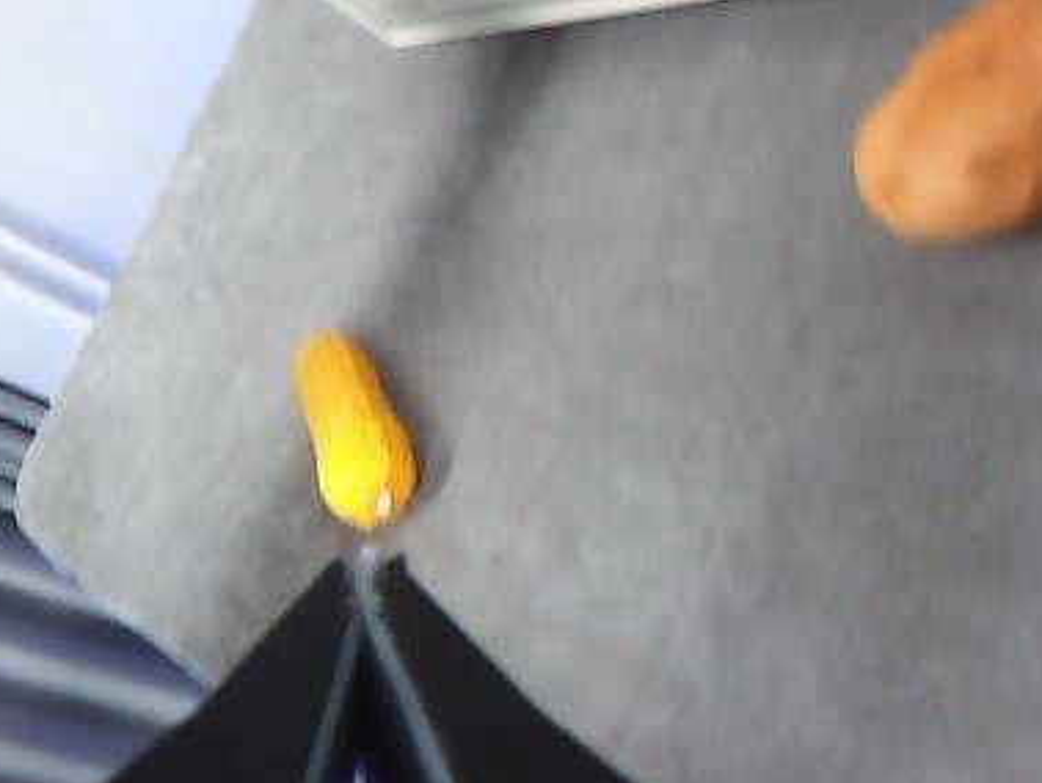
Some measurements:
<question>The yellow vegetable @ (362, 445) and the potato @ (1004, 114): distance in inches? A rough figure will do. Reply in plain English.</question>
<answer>The real-world distance between the yellow vegetable @ (362, 445) and the potato @ (1004, 114) is approximately 12 inches.</answer>
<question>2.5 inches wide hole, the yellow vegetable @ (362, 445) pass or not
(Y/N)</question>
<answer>Y</answer>
